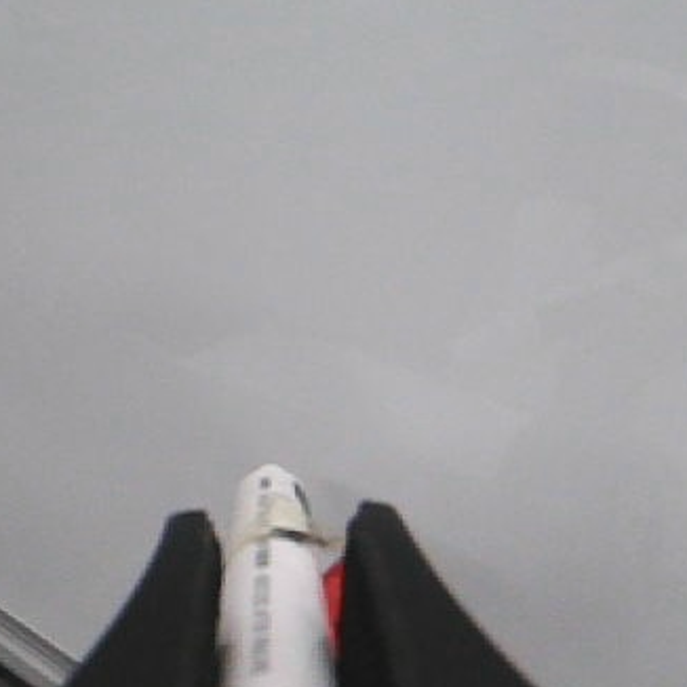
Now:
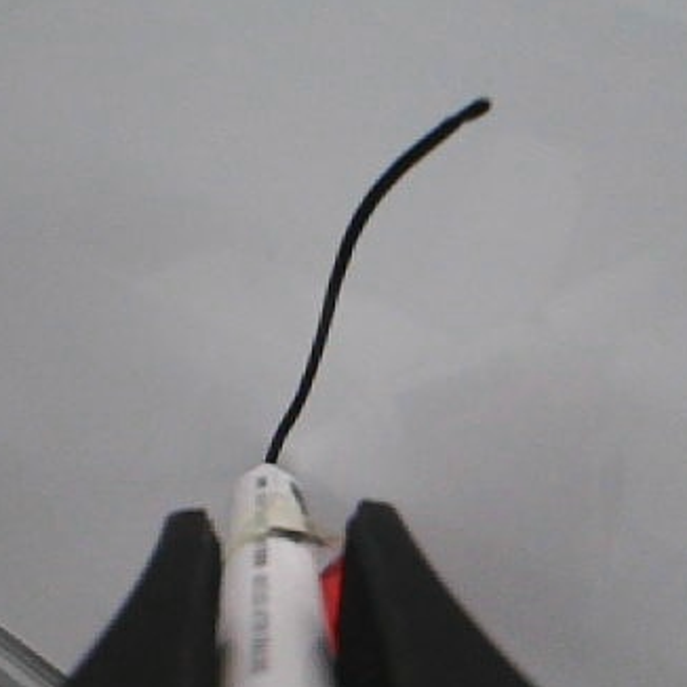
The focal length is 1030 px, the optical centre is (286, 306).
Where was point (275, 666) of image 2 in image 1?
moved
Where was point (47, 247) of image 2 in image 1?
[113, 327]
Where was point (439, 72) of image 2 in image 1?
[428, 169]
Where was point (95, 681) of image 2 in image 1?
on the gripper
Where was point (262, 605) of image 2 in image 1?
moved
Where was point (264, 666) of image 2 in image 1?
moved
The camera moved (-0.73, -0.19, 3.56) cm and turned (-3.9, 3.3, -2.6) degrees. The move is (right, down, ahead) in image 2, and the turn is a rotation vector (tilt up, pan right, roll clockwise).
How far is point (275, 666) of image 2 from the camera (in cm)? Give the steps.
In image 1: it moved, so can't triangulate
Depth by eye ~ 9.5 cm
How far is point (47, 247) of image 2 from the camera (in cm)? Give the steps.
In image 1: (113, 327)
Lens distortion: small
Corrected for the turn = (113, 327) rotated by (3.9, -3.3, 2.6) degrees = (52, 247)
Parallax in x = 52 - 47 = 5 px, too small to triangulate
Depth by eye ~ 23.7 cm
